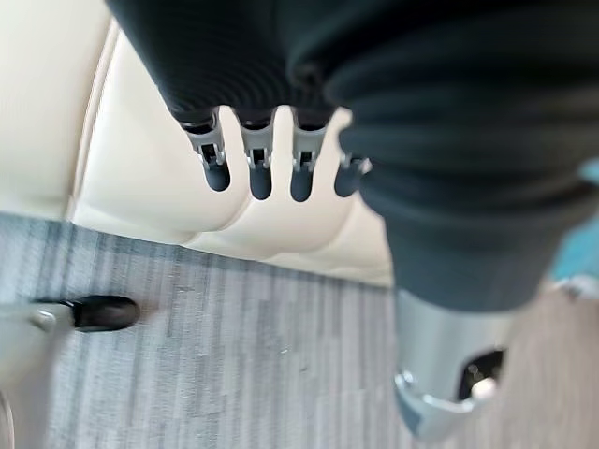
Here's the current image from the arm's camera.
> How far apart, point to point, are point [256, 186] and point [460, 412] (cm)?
15.6
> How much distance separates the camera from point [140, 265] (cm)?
61.4
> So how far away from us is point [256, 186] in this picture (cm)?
19.1
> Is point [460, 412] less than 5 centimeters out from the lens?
nope
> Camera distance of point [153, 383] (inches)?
23.7
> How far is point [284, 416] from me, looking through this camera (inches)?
32.3
